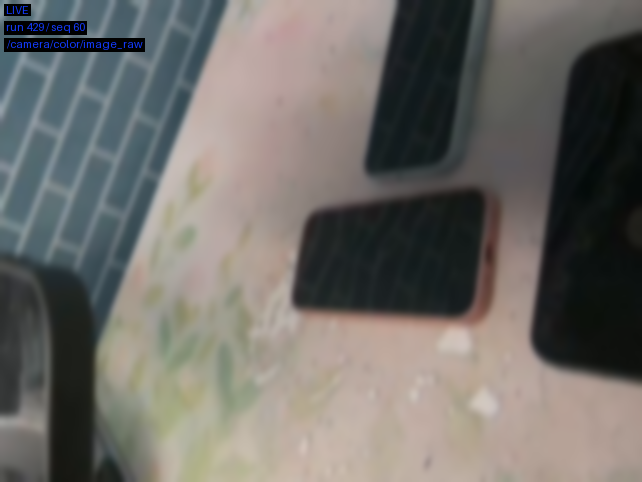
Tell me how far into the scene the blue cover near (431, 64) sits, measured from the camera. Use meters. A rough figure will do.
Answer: Approximately 0.43 meters.
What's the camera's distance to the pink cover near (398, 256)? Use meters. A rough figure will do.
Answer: Approximately 0.41 meters.
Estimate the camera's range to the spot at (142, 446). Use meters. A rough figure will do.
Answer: Approximately 0.58 meters.
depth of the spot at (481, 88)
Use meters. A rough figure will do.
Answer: Approximately 0.41 meters.
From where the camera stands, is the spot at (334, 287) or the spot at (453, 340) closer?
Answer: The spot at (453, 340).
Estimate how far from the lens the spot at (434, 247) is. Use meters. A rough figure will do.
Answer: Approximately 0.39 meters.
